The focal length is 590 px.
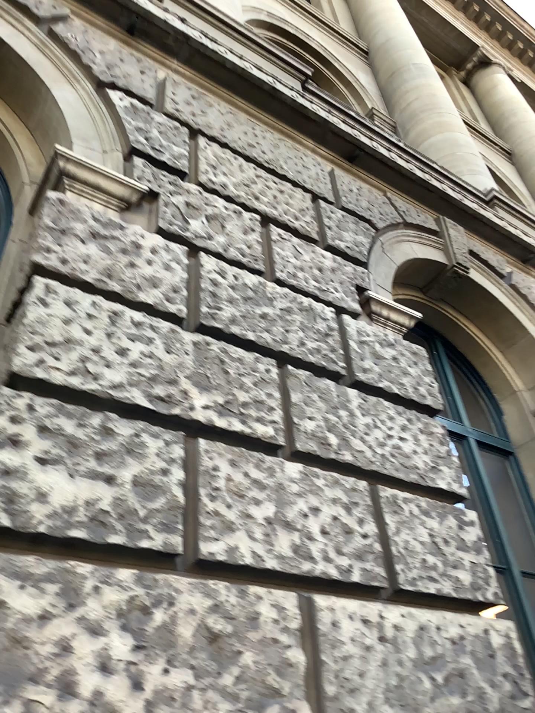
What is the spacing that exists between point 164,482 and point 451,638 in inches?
50.8

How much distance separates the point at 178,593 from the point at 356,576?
77 centimetres

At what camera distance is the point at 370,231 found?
4.11 metres

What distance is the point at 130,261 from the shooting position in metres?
2.50

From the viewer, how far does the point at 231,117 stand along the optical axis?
3885mm

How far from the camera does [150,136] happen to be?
3182 mm

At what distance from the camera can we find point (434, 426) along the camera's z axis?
10.4 feet

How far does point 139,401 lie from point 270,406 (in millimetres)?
605

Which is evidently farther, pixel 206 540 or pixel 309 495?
pixel 309 495

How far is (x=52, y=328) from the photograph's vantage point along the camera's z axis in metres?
2.08

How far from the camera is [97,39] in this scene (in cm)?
342

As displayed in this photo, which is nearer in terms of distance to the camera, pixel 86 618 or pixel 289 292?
pixel 86 618

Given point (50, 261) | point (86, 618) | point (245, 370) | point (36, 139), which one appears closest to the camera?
point (86, 618)

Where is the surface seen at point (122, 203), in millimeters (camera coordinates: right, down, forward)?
(-676, -687, 2787)

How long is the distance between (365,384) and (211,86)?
7.69ft

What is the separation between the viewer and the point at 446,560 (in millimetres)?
2578

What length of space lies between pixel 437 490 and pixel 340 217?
1.91 m

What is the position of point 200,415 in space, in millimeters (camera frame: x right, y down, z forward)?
(-250, 250, 2254)

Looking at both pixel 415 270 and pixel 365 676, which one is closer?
pixel 365 676

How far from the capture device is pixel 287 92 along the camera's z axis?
4.32 meters

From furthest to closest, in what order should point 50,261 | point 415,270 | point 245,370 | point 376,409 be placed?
point 415,270 → point 376,409 → point 245,370 → point 50,261

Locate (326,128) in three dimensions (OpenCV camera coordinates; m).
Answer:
(0.46, -1.70, 4.56)

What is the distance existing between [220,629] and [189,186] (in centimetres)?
218
